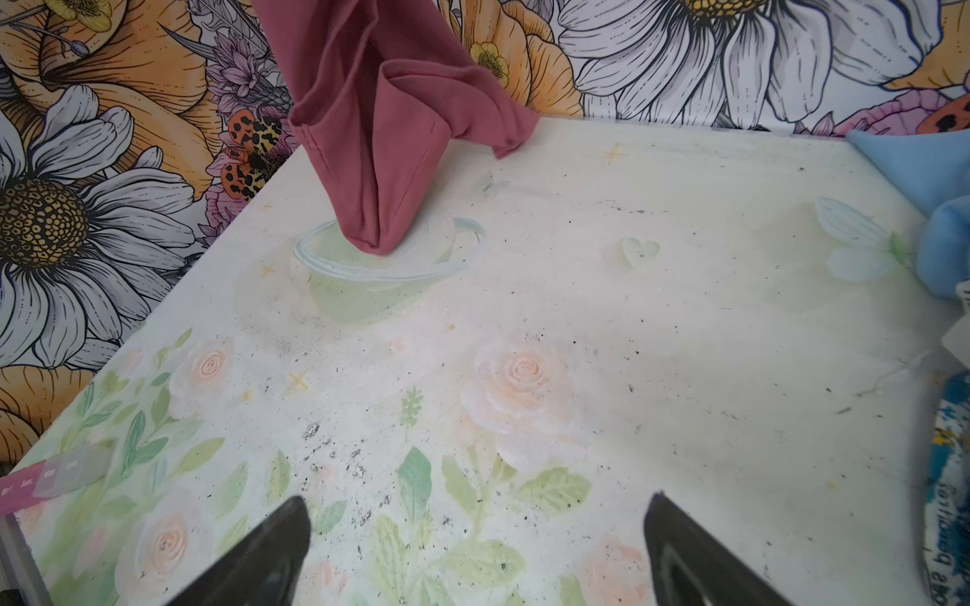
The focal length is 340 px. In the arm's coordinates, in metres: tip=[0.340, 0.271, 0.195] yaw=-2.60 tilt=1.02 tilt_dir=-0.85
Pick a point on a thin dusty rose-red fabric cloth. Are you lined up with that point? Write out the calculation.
Thin dusty rose-red fabric cloth: at (389, 85)
Going straight down, the gripper lands at: (542, 522)
Offset right in the picture ≈ -0.105 m
Offset up in the picture ≈ 0.374 m
Picture right, in the arm's axes = (cos(yaw), sin(yaw)) = (cos(-2.60), sin(-2.60)) = (-0.857, -0.516)
Picture up, in the arm's axes = (-sin(yaw), cos(yaw)) = (0.516, -0.857)
Move = offset right × picture right + offset up × picture up = -0.105 × (-0.857, -0.516) + 0.374 × (0.516, -0.857) = (0.283, -0.266) m
New position = tip + move = (0.340, 0.271) + (0.283, -0.266) = (0.623, 0.005) m
Distance to move = √(0.283² + (-0.266)²) = 0.388 m
Lined up (within 0.02 m)? 0.388 ≥ 0.02, so no
